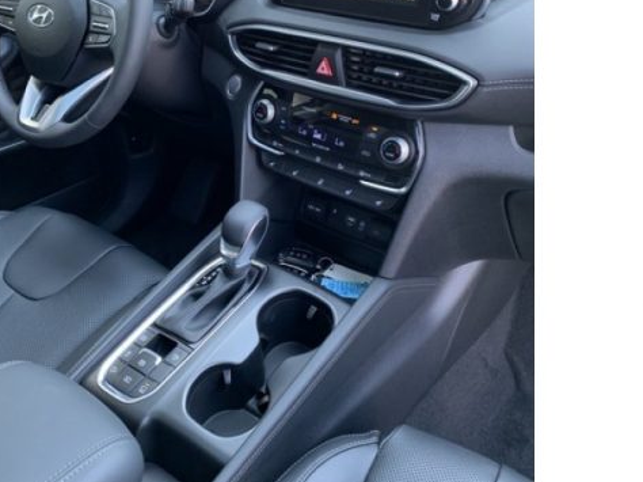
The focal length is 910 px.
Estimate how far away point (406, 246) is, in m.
1.07
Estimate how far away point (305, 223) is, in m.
1.21
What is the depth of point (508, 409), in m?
1.25
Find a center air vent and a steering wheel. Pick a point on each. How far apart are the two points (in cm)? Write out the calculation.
Center air vent: pixel (356, 69), depth: about 105.2 cm
Steering wheel: pixel (64, 25), depth: about 113.5 cm
Gap in the image plane: about 35.9 cm
Depth gap = 113.5 - 105.2 = 8.3 cm
Total distance = sqrt(gap in the image plane^2 + depth gap^2) = sqrt(35.9^2 + 8.3^2) = 36.8 cm
